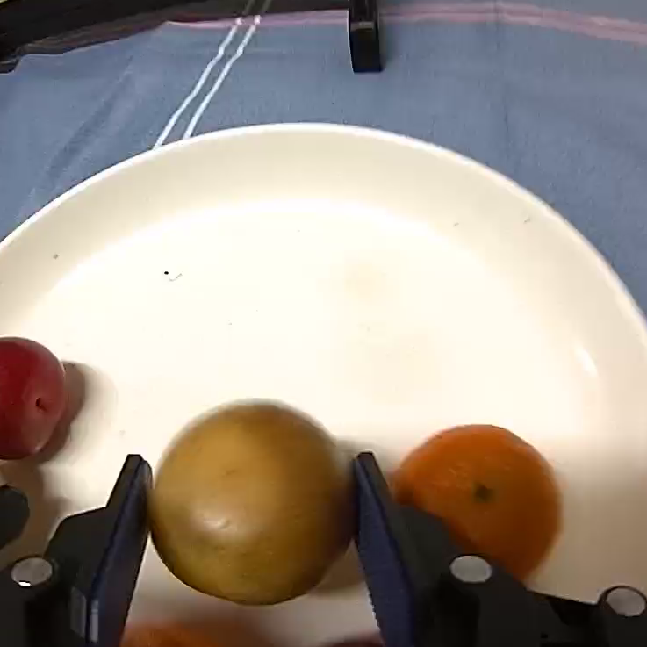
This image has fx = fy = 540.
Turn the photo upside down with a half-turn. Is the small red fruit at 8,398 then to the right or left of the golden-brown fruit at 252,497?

right

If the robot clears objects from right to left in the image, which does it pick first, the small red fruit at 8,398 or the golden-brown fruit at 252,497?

the golden-brown fruit

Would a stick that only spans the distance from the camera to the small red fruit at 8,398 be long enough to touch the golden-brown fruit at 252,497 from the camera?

yes

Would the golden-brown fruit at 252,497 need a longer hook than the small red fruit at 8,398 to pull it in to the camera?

no

